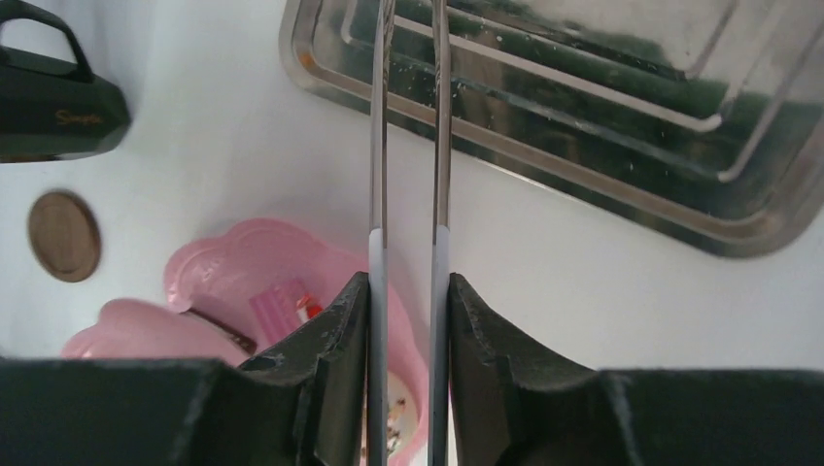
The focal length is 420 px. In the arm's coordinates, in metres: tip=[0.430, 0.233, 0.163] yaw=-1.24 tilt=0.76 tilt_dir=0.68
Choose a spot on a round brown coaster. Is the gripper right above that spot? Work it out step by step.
Round brown coaster: at (64, 233)
Going straight down, the gripper lands at: (478, 218)
Offset right in the image ≈ -0.402 m
Offset up in the image ≈ -0.031 m
Image right, in the arm's axes = (cos(yaw), sin(yaw)) = (cos(-1.24), sin(-1.24)) = (0.325, -0.946)
Image up, in the arm's axes = (-sin(yaw), cos(yaw)) = (0.946, 0.325)
Move = offset right × image right + offset up × image up = -0.402 × (0.325, -0.946) + (-0.031) × (0.946, 0.325) = (-0.160, 0.370) m
Target = tip + move = (0.430, 0.233) + (-0.160, 0.370) = (0.270, 0.603) m
Length of the move = √((-0.160)² + 0.370²) = 0.403 m
Lined up (within 0.02 m)? 0.403 ≥ 0.02, so no
